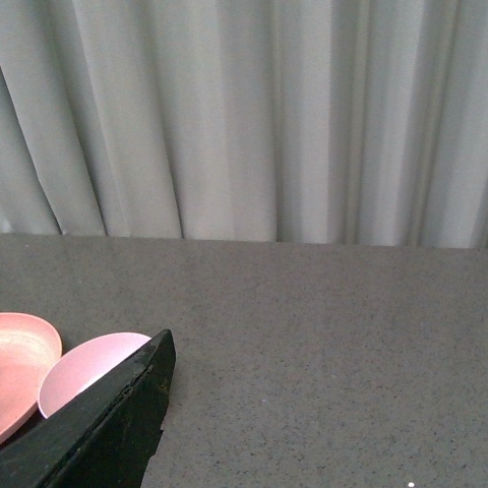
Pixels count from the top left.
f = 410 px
Am I to the right of the plate near (x=89, y=361), meaning I should slide left?
yes
Ignoring left-right and up-down, how far ahead of the fingers along the gripper's axis is the plate near (x=89, y=361)?
The forward offset of the plate near (x=89, y=361) from the gripper's fingertips along the approach axis is 247 mm.
How far should the fingers shift up or down, in the wrist frame, to be in line with the plate near (x=89, y=361)?
Seen from the wrist camera, the plate near (x=89, y=361) sits off the gripper axis vertically, at 262 mm down.
